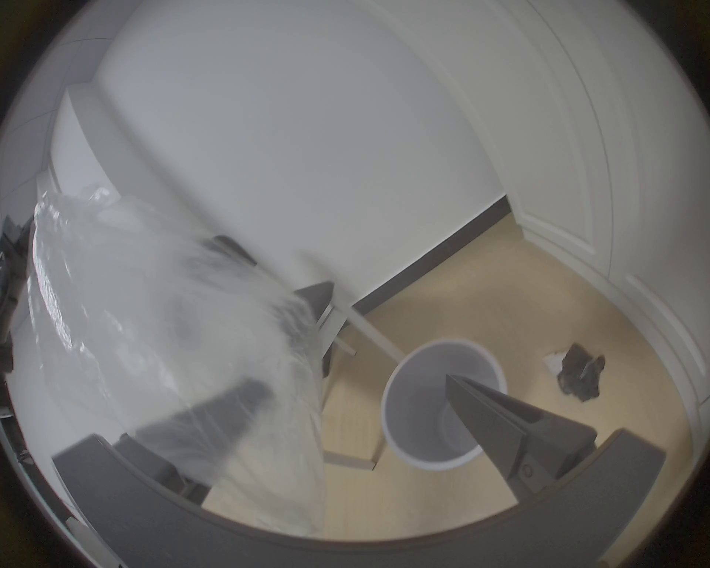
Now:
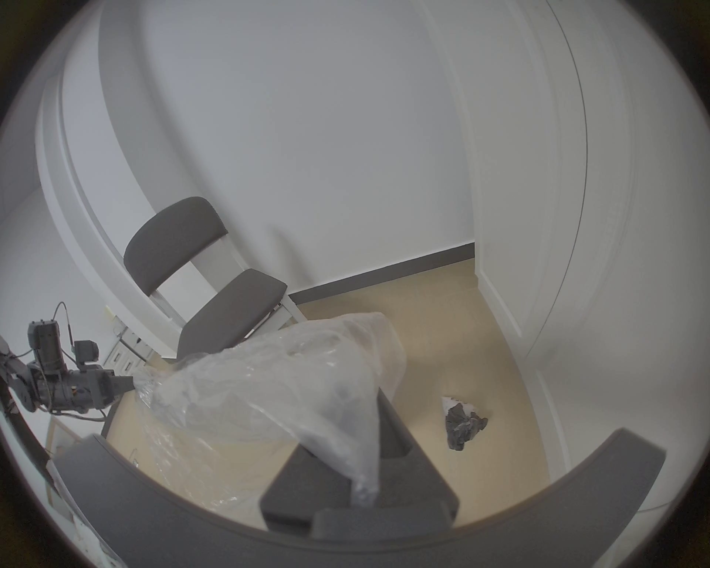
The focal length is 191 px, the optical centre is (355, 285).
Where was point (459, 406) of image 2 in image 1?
[576, 349]
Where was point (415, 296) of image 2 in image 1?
[467, 272]
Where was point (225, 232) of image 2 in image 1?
[255, 263]
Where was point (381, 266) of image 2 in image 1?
[420, 256]
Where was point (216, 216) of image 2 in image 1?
[242, 250]
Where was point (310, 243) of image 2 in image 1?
[342, 255]
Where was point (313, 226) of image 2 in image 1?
[339, 237]
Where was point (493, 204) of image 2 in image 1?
[506, 134]
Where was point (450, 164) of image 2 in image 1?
[447, 130]
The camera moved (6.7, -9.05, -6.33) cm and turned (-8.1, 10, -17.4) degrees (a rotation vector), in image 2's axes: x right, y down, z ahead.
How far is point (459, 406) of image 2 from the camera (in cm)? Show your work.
Same point in image 1: (576, 349)
Lens distortion: too large to triangulate
Depth by eye ≈ 34.5 cm
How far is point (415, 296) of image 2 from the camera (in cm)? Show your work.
Same point in image 1: (467, 272)
Lens distortion: too large to triangulate
Depth by eye ≈ 85.4 cm
